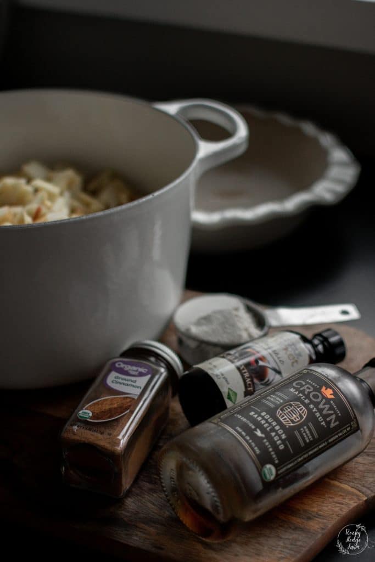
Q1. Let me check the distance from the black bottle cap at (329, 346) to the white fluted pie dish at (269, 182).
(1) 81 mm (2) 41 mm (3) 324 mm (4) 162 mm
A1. 3

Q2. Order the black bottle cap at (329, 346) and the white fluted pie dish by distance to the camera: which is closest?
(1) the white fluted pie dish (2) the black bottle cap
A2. 2

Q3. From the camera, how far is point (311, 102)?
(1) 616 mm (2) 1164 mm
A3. 2

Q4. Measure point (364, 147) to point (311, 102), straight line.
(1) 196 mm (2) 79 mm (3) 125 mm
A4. 2

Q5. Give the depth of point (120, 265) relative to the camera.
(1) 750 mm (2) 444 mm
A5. 1

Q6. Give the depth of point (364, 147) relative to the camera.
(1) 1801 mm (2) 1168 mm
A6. 2

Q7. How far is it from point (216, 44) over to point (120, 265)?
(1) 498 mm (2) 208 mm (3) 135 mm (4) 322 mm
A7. 1

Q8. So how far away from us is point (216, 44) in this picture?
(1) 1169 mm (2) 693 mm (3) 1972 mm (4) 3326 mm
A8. 1

